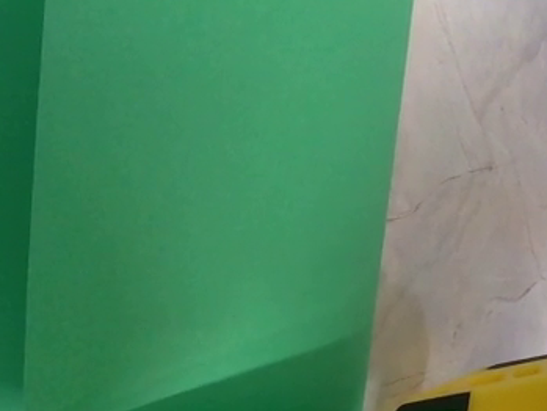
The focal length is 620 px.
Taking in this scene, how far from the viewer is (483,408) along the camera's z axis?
0.158 meters

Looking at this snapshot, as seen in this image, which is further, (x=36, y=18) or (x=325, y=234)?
(x=325, y=234)

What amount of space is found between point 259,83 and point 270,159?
1.6 centimetres

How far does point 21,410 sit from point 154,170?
49 mm

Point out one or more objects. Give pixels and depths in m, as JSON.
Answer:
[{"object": "paper", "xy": [204, 157], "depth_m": 0.124}]

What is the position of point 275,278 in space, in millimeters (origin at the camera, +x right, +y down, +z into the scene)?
(1, 17, 139)

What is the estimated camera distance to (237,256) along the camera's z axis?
132 millimetres

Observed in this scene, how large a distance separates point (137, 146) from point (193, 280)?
0.094ft

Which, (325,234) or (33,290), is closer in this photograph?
(33,290)

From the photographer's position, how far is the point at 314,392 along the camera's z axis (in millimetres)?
151

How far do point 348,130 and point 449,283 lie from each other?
0.066m

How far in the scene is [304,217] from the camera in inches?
5.60

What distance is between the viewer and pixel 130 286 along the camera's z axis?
118 mm

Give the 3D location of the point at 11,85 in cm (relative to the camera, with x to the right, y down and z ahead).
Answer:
(-4.2, -1.9, 10.5)

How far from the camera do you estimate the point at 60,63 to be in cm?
10.9

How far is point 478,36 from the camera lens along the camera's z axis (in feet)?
0.586

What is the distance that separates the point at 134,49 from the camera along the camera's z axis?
0.115 m
